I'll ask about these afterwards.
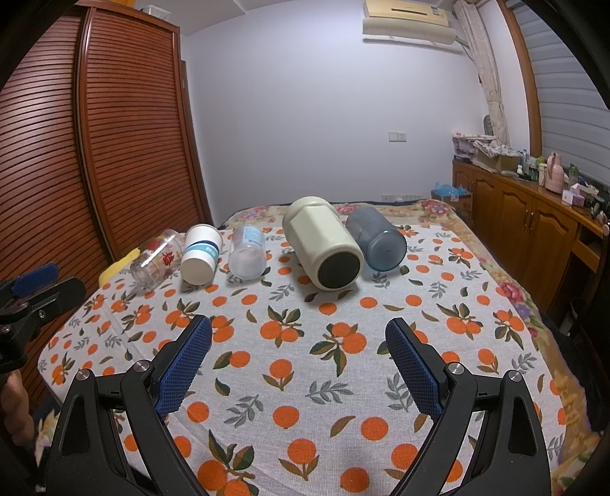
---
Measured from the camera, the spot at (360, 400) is 0.16 m away.
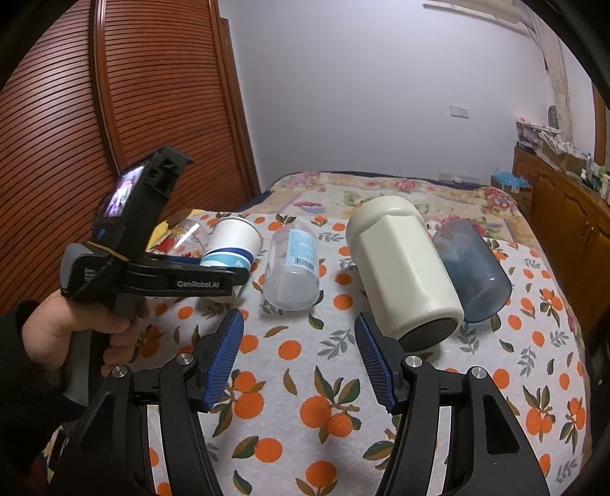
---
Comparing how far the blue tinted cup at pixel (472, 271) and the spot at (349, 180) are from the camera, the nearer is the blue tinted cup at pixel (472, 271).
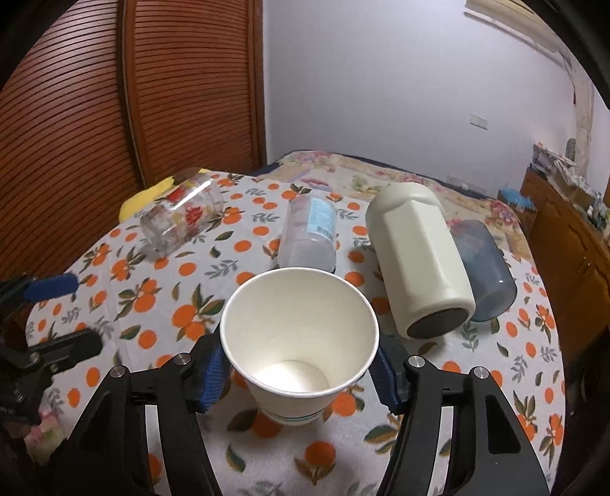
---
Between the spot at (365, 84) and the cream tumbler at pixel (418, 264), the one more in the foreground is the cream tumbler at pixel (418, 264).
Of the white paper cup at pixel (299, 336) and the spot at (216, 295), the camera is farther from the spot at (216, 295).
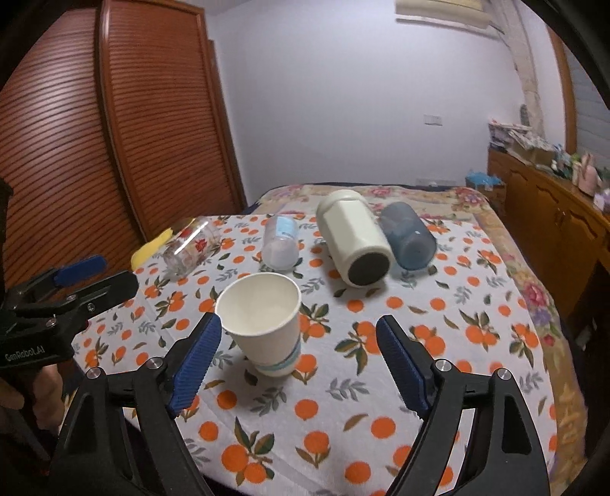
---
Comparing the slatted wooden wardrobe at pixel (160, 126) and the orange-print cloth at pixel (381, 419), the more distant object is the slatted wooden wardrobe.
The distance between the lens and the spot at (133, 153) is 0.70 m.
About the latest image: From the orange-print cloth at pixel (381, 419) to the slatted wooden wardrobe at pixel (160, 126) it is 1.18 m.
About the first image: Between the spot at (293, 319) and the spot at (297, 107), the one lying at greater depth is the spot at (297, 107).
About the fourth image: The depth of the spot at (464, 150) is 1.63 m.
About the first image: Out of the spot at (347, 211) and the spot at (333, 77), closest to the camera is the spot at (347, 211).
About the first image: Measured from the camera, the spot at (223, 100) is 1.88 m away.
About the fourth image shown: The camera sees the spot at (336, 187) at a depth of 1.43 m.
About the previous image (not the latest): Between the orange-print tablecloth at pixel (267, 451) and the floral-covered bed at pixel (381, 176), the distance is 1.25 m.
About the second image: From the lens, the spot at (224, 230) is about 0.27 m away.
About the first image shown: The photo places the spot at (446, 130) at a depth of 1.69 m.
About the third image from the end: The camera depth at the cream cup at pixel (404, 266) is 0.17 m.
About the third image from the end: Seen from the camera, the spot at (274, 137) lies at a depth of 2.09 m.
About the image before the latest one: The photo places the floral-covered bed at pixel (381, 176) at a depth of 1.14 m.
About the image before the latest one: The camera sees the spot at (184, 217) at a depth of 0.26 m.
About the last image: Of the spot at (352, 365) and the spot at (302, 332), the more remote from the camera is the spot at (302, 332).
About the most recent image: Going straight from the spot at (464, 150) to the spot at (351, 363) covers 2.32 m.
